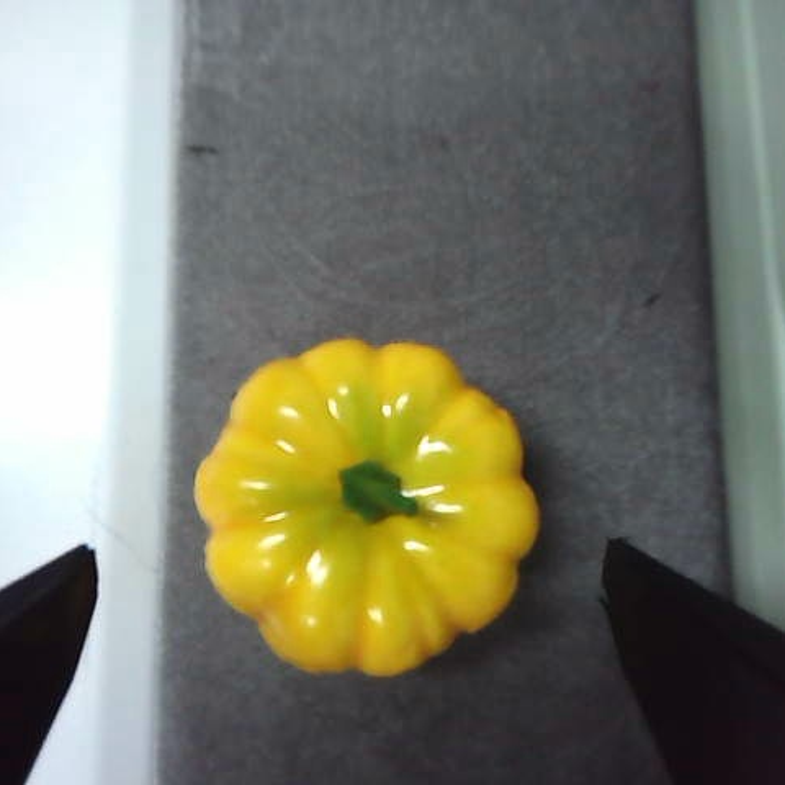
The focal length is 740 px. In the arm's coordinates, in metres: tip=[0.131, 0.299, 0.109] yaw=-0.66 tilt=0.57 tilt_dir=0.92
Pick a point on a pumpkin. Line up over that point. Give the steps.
Pumpkin: pixel (367, 511)
Going straight down, the gripper lands at: (353, 562)
Gap right in the image ≈ 0.003 m
Gap up in the image ≈ 0.011 m
Image right, in the arm's axes = (cos(yaw), sin(yaw)) = (cos(-0.66), sin(-0.66)) = (0.790, -0.613)
Image up, in the arm's axes = (-sin(yaw), cos(yaw)) = (0.613, 0.790)
Move = gap right · image right + gap up · image up = 0.003 · (0.790, -0.613) + 0.011 · (0.613, 0.790) = (0.009, 0.007) m
New position = tip + move = (0.131, 0.299) + (0.009, 0.007) = (0.140, 0.306) m
Distance to move = √(0.009² + 0.007²) = 0.011 m
Already lined up (within 0.02 m)? 0.011 < 0.02, so yes
